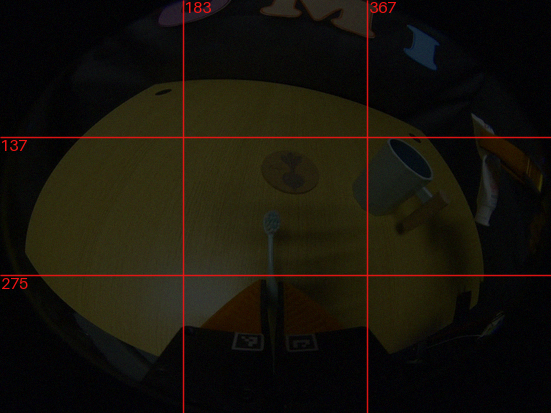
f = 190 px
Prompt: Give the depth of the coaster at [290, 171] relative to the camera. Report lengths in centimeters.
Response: 24.4

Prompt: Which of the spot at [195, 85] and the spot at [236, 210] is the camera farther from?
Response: spot at [195, 85]

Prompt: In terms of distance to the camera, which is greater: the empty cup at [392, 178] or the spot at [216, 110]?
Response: spot at [216, 110]

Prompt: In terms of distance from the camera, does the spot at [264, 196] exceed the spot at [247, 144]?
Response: No

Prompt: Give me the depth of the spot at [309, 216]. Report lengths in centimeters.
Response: 21.0

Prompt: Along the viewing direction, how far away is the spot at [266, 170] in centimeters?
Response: 23.9

